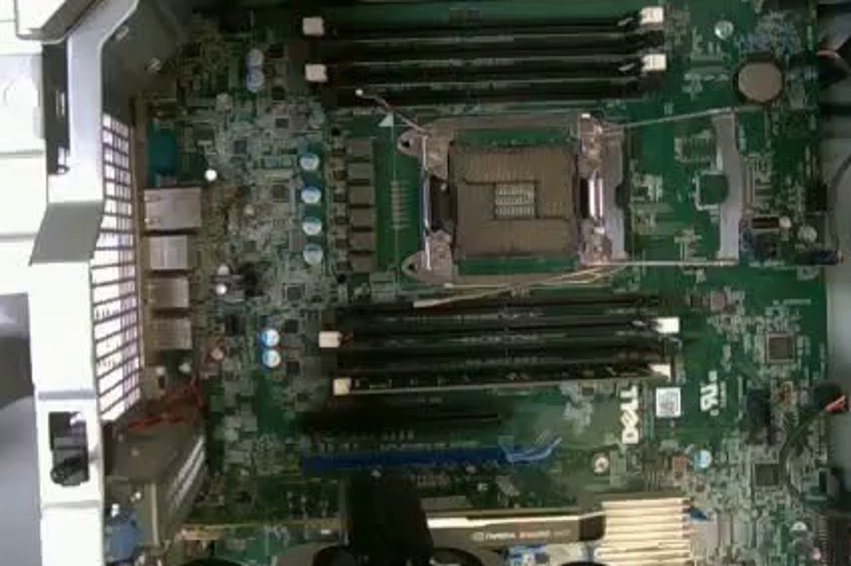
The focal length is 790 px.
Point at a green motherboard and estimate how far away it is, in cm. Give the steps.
Position in the image: (510, 241)
Edges: (191, 335), (825, 318)
Size in pixels = sqrt((825 - 191)^2 + (335 - 318)^2) = 634 px
Physical size: about 29.1 cm
Distance from the camera = focal length * physical size / size in pixels = 790 * 29.1 / 634 = 36.3 cm
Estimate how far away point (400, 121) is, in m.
0.36
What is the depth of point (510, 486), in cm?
31.7
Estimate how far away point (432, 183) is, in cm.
35.8
